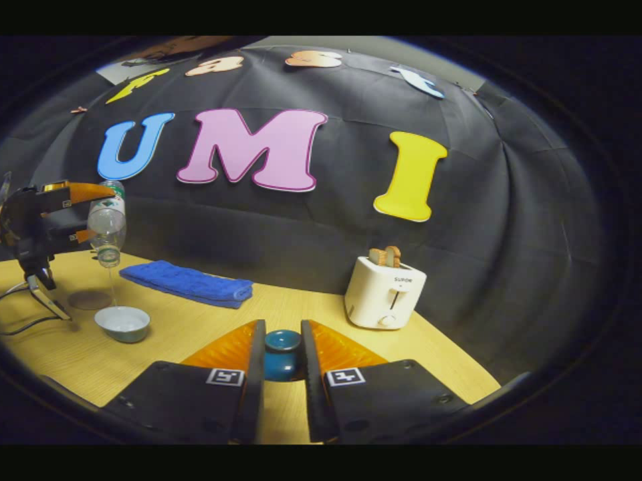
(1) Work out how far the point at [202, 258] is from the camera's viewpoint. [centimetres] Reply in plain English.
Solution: From the viewpoint of this photo, the point at [202, 258] is 57.9 centimetres away.
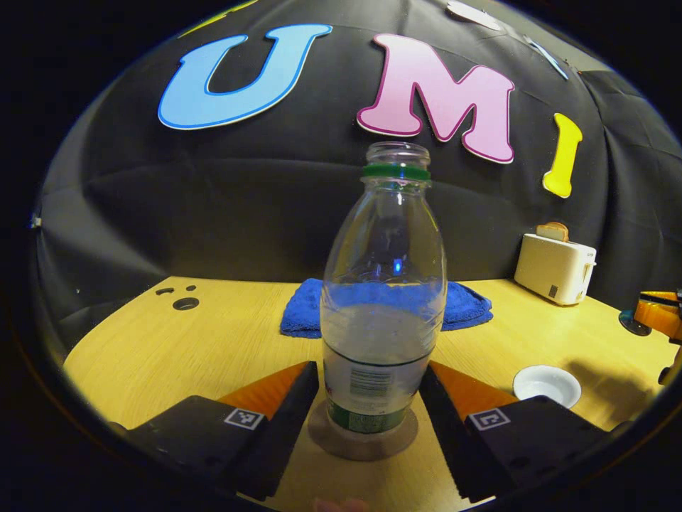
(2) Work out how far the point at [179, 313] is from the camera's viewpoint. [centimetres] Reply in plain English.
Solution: From the viewpoint of this photo, the point at [179, 313] is 30.7 centimetres away.
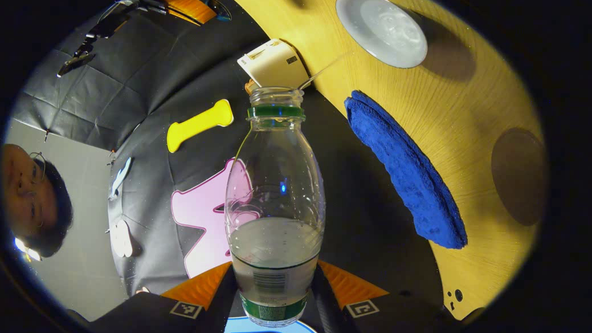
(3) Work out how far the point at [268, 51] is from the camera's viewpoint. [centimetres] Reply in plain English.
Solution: From the viewpoint of this photo, the point at [268, 51] is 39.0 centimetres away.
